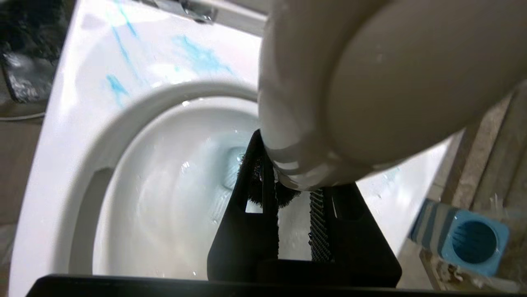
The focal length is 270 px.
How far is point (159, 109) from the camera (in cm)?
29.2
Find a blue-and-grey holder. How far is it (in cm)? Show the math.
Location: (465, 237)
Edge pixels: (449, 262), (468, 211)
Size in the image = √((468 − 449)² + (262 − 211)²) = 54 px
True size ≈ 10.2 cm
Depth = focal length × true size ÷ size in the image = 270 × 10.2 ÷ 54 = 51.0 cm
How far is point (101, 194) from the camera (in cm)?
30.9
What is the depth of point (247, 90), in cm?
26.7
